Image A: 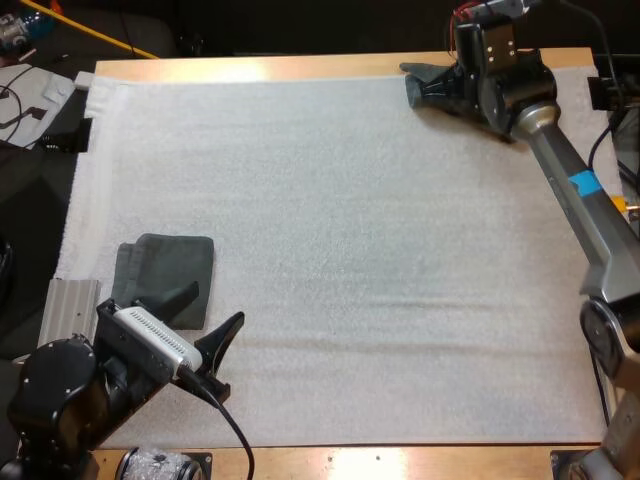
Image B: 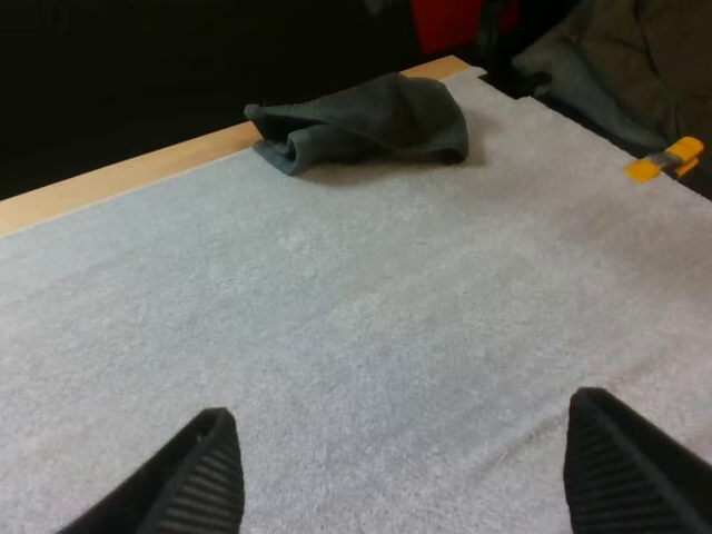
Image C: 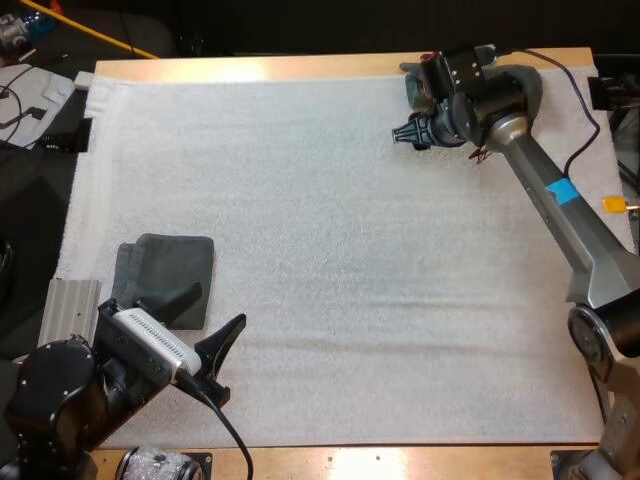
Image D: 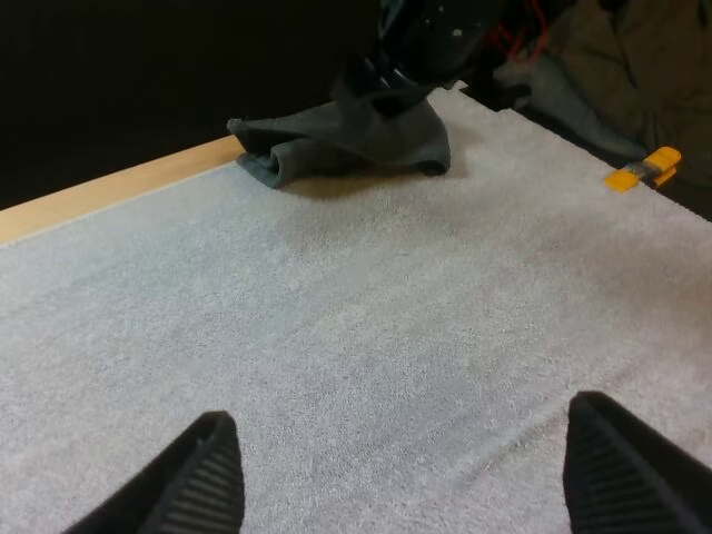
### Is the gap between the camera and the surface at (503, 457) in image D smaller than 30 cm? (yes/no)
No.

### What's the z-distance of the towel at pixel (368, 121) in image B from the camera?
About 69.9 cm.

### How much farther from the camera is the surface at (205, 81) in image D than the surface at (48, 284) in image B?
21.8 cm.

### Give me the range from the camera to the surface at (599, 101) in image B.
About 97.1 cm.

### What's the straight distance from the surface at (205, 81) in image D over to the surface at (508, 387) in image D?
About 50.3 cm.

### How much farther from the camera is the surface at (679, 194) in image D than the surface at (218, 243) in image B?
20.7 cm.

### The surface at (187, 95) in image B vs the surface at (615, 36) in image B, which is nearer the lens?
The surface at (187, 95) in image B.

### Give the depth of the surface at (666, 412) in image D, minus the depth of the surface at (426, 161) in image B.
-21.2 cm.

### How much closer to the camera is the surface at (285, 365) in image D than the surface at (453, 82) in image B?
33.3 cm.

